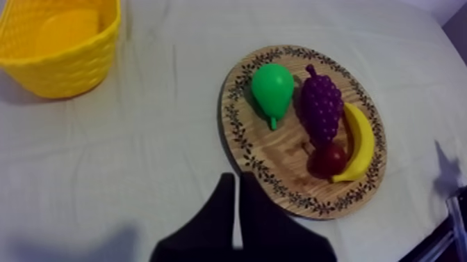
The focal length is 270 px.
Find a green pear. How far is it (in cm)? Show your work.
Location: (272, 88)
Opposite edges: (262, 66), (286, 110)
Span in the image = √((286 − 262)² + (110 − 66)²) = 50 px
Real span ≈ 8.0 cm
Depth = focal length × real span / span in the image = 270 × 8.0 / 50 = 43.2 cm
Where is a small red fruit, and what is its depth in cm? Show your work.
Location: (328, 159)
Opposite edges: (310, 172), (344, 151)
Span in the image = √((344 − 310)² + (172 − 151)²) = 40 px
Real span ≈ 6.2 cm
Depth = focal length × real span / span in the image = 270 × 6.2 / 40 = 41.9 cm
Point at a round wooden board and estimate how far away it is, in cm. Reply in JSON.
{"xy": [276, 167], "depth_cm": 40.5}
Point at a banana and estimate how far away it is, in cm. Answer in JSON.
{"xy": [358, 143], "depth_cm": 42.8}
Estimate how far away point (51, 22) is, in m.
0.390
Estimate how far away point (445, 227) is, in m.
0.427
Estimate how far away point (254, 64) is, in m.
0.471
